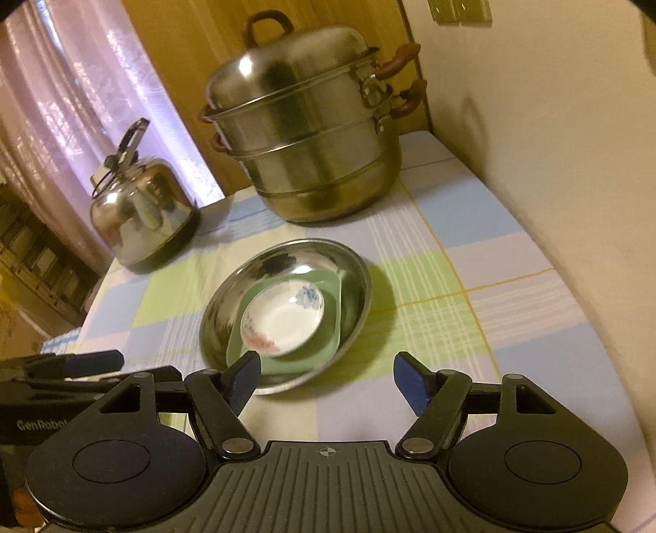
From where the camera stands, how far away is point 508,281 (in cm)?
29.2

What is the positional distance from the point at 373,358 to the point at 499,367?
123 millimetres

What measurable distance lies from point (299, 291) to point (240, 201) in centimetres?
35.4

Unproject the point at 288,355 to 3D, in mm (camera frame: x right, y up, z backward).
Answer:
(-41, -75, -320)

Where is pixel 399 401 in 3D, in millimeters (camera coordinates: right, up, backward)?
(64, -104, -254)

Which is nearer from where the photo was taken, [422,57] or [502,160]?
[502,160]

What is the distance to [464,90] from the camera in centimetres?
36.5

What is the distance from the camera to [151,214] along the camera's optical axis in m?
0.48

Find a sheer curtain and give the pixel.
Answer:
[82,106]

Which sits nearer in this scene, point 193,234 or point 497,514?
point 497,514

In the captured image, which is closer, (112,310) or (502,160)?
(502,160)

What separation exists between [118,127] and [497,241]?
1.72 meters

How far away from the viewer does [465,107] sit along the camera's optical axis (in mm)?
390

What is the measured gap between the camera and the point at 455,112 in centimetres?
43.5

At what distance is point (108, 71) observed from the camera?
0.95 metres

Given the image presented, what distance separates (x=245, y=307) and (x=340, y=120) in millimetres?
265

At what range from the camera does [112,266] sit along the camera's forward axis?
66.8 cm

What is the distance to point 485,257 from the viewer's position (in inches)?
12.74
